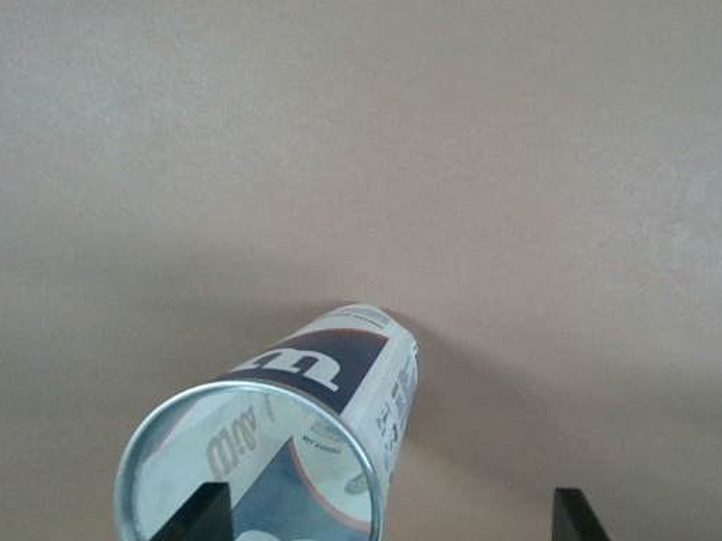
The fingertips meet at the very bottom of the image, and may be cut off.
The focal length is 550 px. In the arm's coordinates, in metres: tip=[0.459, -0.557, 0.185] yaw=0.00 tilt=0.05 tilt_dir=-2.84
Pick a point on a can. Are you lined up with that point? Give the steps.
Can: at (320, 398)
Going straight down, the gripper lands at: (393, 518)
Offset right in the picture ≈ -0.020 m
Offset up in the picture ≈ 0.037 m
Picture right, in the arm's axes = (cos(yaw), sin(yaw)) = (cos(0.00), sin(0.00)) = (1.000, 0.000)
Picture up, in the arm's axes = (-sin(yaw), cos(yaw)) = (0.000, 1.000)
Move = offset right × picture right + offset up × picture up = -0.020 × (1.000, 0.000) + 0.037 × (0.000, 1.000) = (-0.020, 0.037) m
Target = tip + move = (0.459, -0.557) + (-0.020, 0.037) = (0.439, -0.520) m
Length of the move = √((-0.020)² + 0.037²) = 0.042 m
Lined up (within 0.02 m)? 0.042 ≥ 0.02, so no
